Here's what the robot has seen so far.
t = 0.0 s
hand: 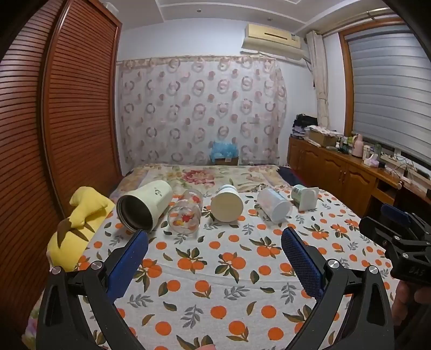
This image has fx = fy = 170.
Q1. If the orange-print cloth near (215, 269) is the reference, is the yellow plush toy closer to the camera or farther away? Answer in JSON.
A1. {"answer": "farther"}

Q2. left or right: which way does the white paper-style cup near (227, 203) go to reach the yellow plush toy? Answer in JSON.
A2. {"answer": "left"}

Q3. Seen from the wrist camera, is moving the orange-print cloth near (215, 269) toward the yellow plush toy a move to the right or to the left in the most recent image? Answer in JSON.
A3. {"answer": "left"}

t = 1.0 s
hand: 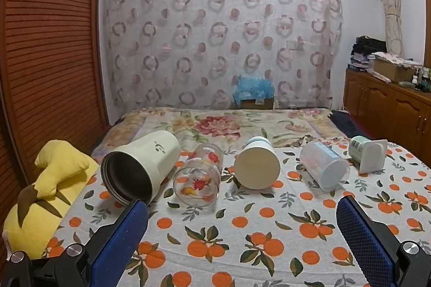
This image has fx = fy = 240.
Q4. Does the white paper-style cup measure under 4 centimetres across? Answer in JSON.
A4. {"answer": false}

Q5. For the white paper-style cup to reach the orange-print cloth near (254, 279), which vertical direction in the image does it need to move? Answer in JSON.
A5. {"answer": "down"}

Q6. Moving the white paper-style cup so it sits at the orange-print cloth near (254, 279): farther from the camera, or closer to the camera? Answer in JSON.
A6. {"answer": "closer"}

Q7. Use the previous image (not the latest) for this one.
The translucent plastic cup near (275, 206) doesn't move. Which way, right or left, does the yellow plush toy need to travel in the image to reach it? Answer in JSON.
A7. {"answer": "right"}

